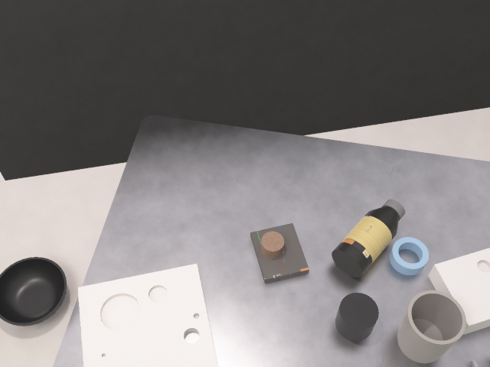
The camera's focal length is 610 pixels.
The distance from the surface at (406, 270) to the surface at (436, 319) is 8 cm.
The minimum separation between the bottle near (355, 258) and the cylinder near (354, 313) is 3 cm.
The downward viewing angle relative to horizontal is 55 deg.
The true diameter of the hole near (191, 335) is 2 cm.
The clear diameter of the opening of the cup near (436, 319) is 6 cm.
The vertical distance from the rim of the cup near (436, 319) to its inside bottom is 7 cm.
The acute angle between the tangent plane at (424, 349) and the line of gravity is 2 deg.
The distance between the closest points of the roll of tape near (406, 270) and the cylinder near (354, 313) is 7 cm.
